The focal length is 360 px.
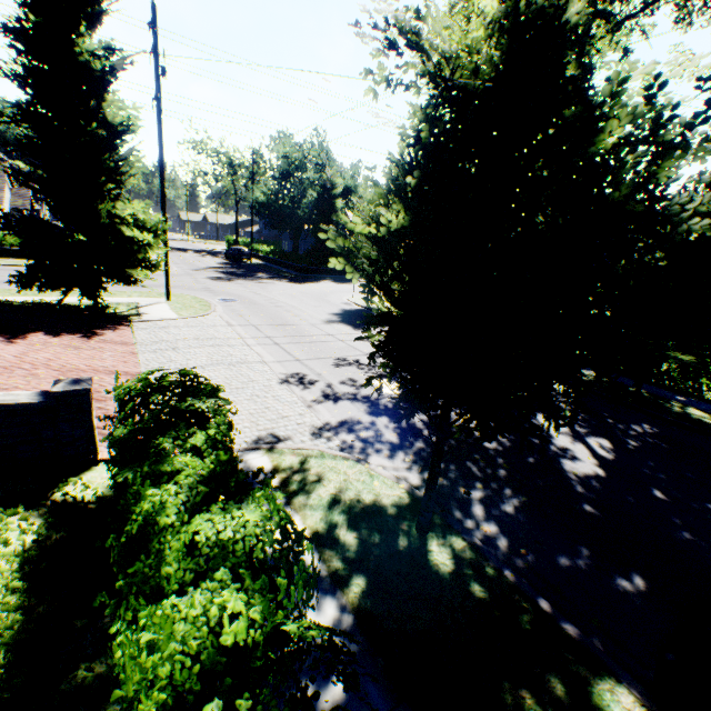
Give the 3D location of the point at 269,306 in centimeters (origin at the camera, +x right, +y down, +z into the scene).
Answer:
(-472, -271, 1950)

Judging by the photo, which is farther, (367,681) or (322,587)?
(322,587)

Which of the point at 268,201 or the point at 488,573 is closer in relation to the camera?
the point at 488,573

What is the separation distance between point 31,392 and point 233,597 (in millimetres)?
4830

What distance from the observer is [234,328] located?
14273 millimetres

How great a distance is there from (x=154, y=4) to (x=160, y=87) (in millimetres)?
2530

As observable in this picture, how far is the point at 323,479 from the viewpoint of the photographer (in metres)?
5.86

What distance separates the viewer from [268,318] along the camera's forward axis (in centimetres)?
1666

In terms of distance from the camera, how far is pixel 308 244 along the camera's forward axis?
5516 centimetres

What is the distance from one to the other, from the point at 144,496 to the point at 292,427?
452 centimetres

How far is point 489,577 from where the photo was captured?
4.42m

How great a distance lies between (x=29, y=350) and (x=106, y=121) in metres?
8.89

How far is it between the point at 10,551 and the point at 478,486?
637cm

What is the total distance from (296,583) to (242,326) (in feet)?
44.4

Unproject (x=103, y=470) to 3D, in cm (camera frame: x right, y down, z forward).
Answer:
(-385, 176, 545)

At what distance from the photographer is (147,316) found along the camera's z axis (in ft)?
47.2

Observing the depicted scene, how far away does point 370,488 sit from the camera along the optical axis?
5.78 meters

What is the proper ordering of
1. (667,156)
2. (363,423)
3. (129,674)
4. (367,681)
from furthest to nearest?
(363,423), (367,681), (667,156), (129,674)

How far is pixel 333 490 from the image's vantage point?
563 cm

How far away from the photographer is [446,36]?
3.24 meters

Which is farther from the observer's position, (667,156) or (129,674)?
(667,156)

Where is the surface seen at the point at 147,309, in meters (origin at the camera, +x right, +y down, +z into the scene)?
(-9.01, -1.99, 15.38)

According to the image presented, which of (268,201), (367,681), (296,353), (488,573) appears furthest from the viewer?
(268,201)
